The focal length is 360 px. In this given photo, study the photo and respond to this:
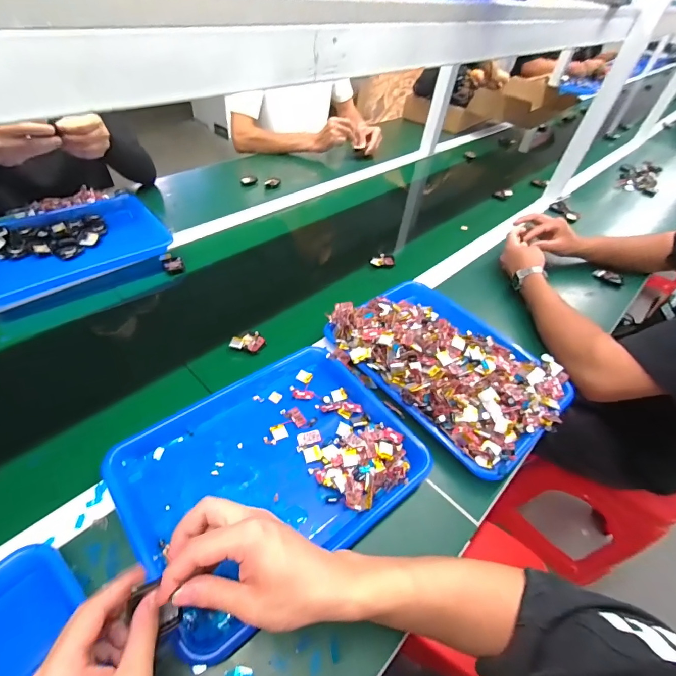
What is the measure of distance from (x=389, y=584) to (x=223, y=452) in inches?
9.78

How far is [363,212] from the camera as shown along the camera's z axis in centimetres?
162.8

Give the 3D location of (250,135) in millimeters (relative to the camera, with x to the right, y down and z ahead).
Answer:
(-261, -597, 1083)

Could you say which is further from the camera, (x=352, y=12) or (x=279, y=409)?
(x=279, y=409)

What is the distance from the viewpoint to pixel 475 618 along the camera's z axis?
304 mm

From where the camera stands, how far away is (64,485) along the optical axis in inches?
16.39

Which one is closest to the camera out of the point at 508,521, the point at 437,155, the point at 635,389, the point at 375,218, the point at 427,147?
the point at 635,389

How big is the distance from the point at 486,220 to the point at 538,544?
2.922ft

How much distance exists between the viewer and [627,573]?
1218 mm

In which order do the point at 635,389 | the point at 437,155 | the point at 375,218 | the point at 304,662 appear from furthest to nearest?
the point at 375,218 > the point at 437,155 > the point at 635,389 > the point at 304,662

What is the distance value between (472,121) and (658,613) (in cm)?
170.9

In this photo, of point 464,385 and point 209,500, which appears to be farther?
point 464,385

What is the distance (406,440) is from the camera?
47.6 cm

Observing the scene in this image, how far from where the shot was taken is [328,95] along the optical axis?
4.056 feet

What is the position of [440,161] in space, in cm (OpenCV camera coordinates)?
(37.1, -64.5, 139.0)

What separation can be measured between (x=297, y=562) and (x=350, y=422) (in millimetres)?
247

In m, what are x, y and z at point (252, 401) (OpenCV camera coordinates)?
(-0.122, 0.090, 0.504)

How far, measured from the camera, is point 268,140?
42.95 inches

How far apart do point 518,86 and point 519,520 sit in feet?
5.170

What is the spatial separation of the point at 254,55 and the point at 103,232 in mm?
584

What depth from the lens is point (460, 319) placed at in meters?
0.669

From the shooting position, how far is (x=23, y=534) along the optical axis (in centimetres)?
37.0

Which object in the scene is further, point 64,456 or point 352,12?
point 64,456
